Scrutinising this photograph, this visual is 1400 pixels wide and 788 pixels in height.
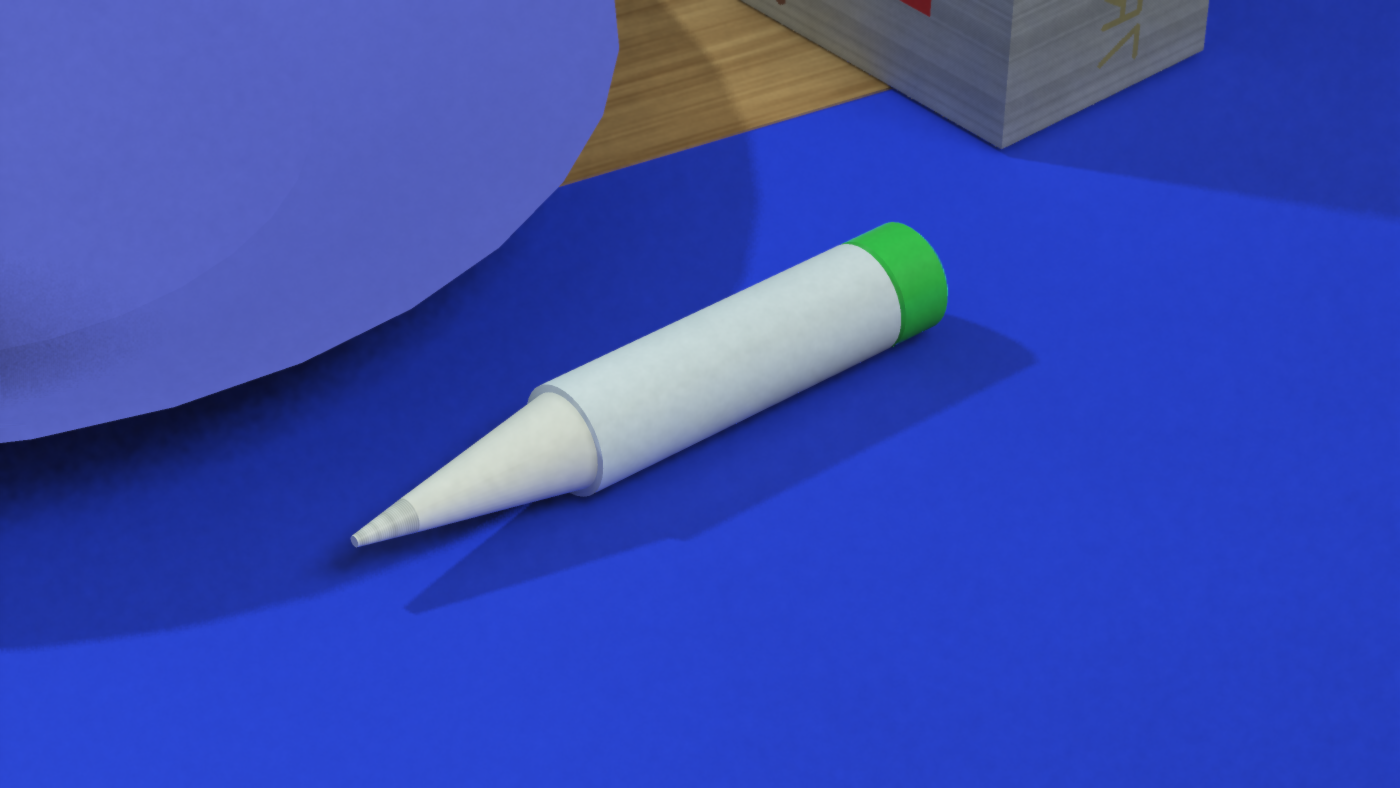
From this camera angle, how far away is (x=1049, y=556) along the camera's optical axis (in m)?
0.59

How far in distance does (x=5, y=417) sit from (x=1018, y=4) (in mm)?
184

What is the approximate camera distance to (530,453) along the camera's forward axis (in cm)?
58.3

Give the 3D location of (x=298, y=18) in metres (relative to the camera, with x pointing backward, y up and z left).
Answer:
(-0.694, 0.064, 0.068)

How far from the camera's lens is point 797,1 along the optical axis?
70.1 centimetres

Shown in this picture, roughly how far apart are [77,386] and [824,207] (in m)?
0.14

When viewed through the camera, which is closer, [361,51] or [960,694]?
[960,694]

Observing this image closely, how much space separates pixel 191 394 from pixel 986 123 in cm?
16.2

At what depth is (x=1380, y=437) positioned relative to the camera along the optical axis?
2.015ft

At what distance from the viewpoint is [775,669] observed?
566 millimetres

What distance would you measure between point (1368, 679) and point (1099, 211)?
0.12 m

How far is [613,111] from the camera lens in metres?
0.68

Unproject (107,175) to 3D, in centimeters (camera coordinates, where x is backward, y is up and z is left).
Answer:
(-65.6, 3.5, 9.5)

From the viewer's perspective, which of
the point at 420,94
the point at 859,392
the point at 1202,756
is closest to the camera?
the point at 1202,756

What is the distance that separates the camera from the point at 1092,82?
0.68m

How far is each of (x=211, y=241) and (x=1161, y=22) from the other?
167 mm

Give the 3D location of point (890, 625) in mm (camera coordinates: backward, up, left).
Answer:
(-575, -33, -27)

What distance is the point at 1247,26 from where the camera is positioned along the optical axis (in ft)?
2.34

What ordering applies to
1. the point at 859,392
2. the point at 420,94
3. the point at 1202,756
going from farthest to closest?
the point at 420,94
the point at 859,392
the point at 1202,756

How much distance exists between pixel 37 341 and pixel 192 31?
9.3 cm

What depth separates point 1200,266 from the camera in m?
0.65
